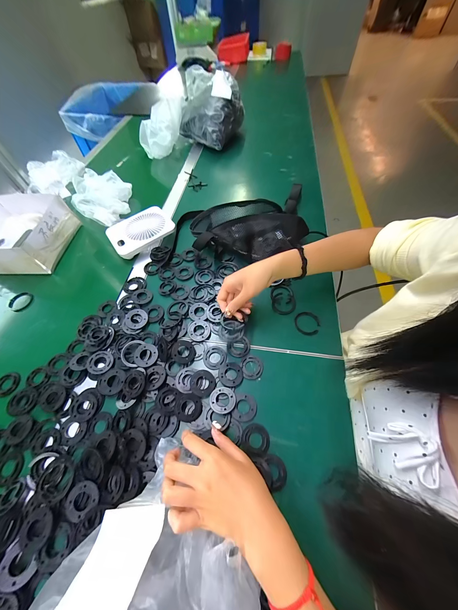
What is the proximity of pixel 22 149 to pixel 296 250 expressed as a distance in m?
1.610

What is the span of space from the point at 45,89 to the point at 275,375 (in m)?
1.690

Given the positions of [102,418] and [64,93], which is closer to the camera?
[102,418]

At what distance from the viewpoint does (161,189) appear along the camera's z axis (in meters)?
1.279

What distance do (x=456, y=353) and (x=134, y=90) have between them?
2.142 metres

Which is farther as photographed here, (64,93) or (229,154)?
(64,93)

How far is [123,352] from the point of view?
0.411 metres

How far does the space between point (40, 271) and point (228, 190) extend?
0.618 meters

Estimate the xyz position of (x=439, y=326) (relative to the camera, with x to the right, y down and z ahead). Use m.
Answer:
(0.190, 0.020, 0.196)

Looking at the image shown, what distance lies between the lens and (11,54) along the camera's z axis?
3.046ft

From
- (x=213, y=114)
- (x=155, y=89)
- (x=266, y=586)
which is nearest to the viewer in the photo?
(x=266, y=586)

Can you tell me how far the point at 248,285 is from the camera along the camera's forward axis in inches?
15.61

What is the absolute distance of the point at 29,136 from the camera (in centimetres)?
114.0

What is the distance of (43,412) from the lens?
1.230ft

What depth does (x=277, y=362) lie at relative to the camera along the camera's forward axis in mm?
405

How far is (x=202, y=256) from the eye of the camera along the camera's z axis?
0.551m

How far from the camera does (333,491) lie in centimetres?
29.6

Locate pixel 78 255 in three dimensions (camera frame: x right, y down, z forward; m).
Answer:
(-0.450, -0.148, 0.648)

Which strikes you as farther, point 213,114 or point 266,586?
point 213,114

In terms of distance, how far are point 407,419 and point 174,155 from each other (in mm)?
1276

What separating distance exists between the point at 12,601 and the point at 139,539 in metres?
0.198

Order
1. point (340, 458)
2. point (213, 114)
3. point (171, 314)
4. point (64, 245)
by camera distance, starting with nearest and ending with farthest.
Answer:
1. point (340, 458)
2. point (171, 314)
3. point (64, 245)
4. point (213, 114)

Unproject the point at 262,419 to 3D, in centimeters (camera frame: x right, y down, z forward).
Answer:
(5.5, 18.9, 35.7)
